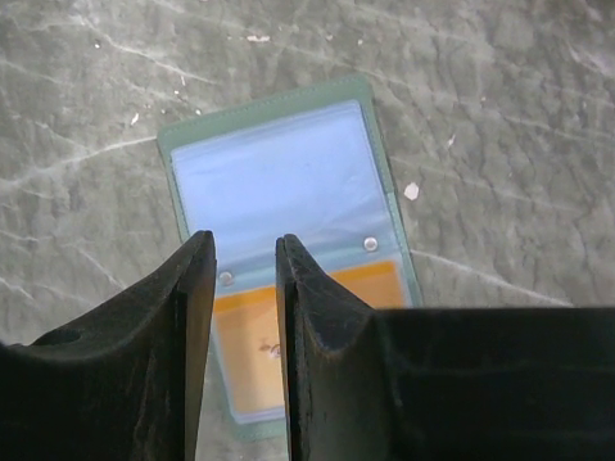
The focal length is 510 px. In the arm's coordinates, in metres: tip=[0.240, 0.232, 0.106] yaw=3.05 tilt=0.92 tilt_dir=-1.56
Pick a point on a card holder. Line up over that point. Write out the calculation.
Card holder: at (293, 162)
Where the gripper would land: (282, 223)
Error right in the image: about 0.005 m
Error up in the image: about 0.029 m
Image right, in the arm's axes = (cos(yaw), sin(yaw)) = (cos(3.05), sin(3.05)) = (-0.996, 0.091)
Image up, in the arm's axes = (-sin(yaw), cos(yaw)) = (-0.091, -0.996)
Move = error right * image right + error up * image up = 0.005 * (-0.996, 0.091) + 0.029 * (-0.091, -0.996) = (-0.008, -0.028) m
Goal = tip + move = (0.240, 0.232) + (-0.008, -0.028) = (0.232, 0.204) m
Length of the move = sqrt((-0.008)^2 + (-0.028)^2) = 0.029 m
Lined up before moving (within 0.02 m)? 0.029 >= 0.02, so no
